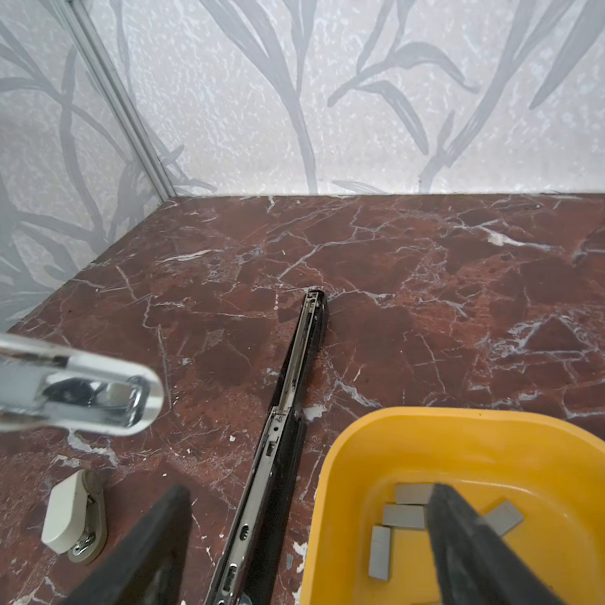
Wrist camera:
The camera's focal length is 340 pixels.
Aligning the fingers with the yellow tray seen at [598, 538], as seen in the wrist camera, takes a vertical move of 0.11 metres down.
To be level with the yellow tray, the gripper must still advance 0.05 metres.
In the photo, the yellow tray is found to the right of the gripper.
